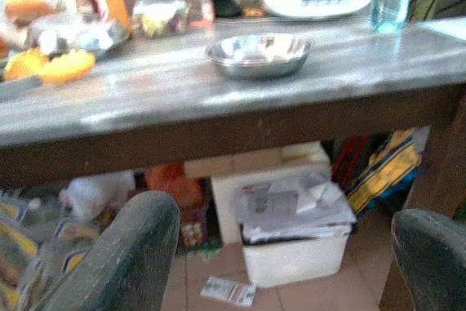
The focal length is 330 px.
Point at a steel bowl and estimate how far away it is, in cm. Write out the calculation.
Location: (274, 60)
Endpoints: (210, 60), (308, 53)
Apparent size = √((308 − 210)² + (60 − 53)²) = 98 px
True size ≈ 13.2 cm
Distance = focal length × true size / apparent size = 330 × 13.2 / 98 = 44.4 cm
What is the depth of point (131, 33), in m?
0.72
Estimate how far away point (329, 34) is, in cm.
62.5
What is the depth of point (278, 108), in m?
0.43
